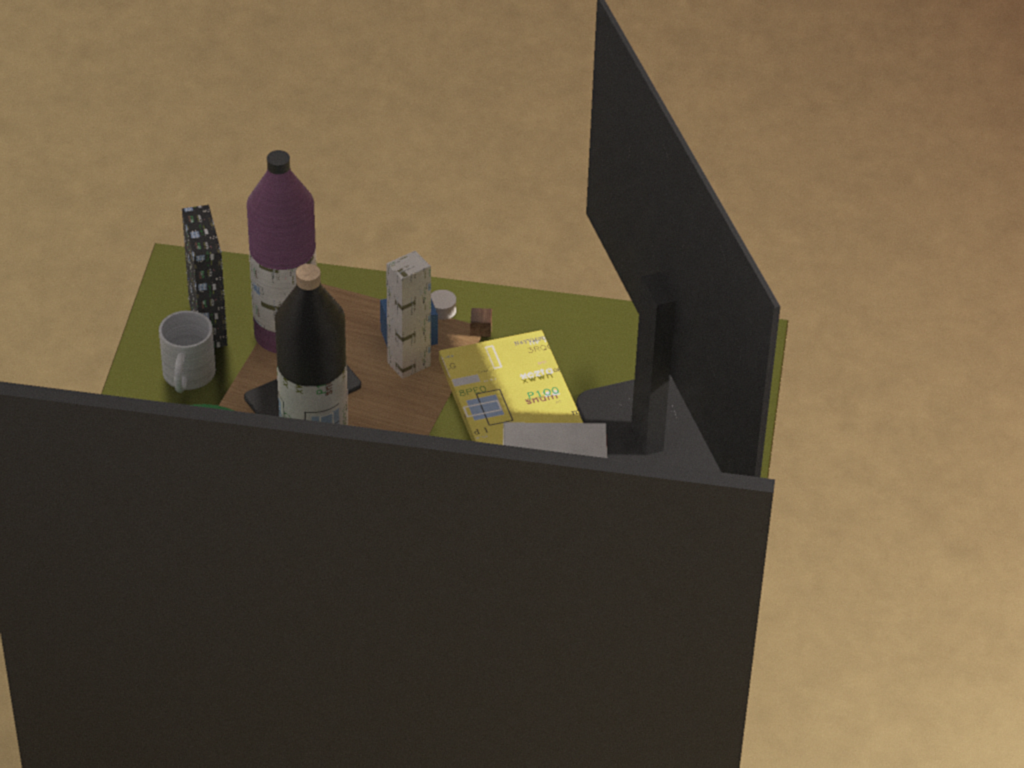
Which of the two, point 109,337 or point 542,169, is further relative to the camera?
point 542,169

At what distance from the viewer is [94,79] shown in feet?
18.282

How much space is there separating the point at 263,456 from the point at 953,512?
184.9 centimetres

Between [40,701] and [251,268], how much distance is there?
639 mm

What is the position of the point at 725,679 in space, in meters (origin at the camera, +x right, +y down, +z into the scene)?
(0.249, 0.345, 3.433)

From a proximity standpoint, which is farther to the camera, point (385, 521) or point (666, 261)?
point (666, 261)

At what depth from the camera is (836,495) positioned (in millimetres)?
4855

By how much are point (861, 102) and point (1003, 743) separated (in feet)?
5.007

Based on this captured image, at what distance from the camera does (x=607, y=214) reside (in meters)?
3.858

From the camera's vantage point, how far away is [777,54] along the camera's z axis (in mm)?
5667

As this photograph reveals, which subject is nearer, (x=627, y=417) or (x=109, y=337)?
(x=627, y=417)

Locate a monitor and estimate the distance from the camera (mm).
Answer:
(673, 284), 3647 mm

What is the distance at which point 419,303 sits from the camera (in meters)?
3.856

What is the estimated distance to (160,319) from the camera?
400.8 cm

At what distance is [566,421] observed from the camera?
386.0cm

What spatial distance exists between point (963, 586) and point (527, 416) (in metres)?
1.143

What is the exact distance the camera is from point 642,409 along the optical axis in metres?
3.801

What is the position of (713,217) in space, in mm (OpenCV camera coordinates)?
(236, -195, 3442)
